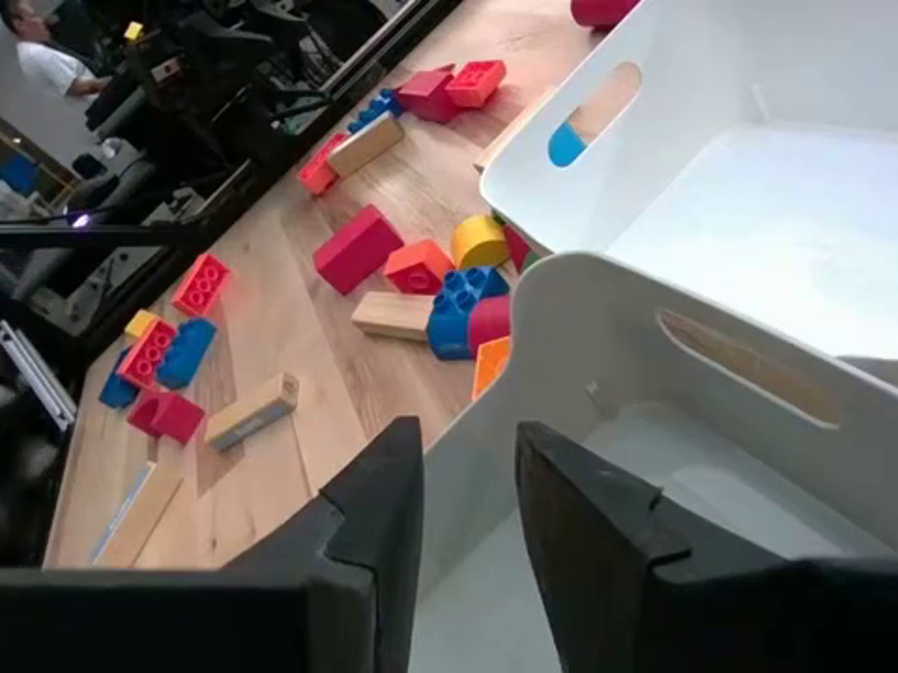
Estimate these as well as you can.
Prompt: Is the orange block @ (418, 268) still farther away than 10 cm along the line the tool tip is pointing? (yes/no)
Response: yes

